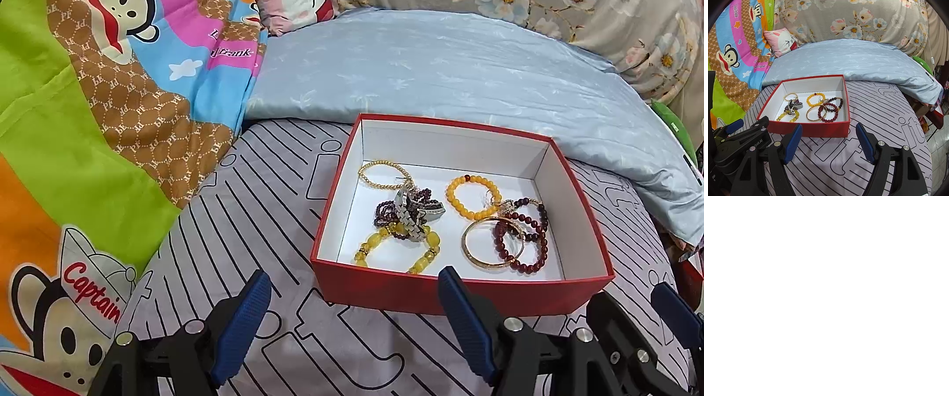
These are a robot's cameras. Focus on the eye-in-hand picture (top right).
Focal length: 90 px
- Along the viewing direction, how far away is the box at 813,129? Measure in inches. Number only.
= 7.3
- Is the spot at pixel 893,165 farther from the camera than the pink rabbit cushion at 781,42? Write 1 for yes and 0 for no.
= 0
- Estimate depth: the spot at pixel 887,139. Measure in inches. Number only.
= 7.2
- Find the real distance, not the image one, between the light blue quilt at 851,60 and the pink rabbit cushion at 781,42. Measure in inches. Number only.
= 28.9
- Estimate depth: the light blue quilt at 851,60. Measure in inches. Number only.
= 18.5
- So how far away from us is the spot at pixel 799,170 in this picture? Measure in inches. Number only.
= 6.1
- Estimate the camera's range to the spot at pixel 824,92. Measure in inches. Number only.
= 13.3
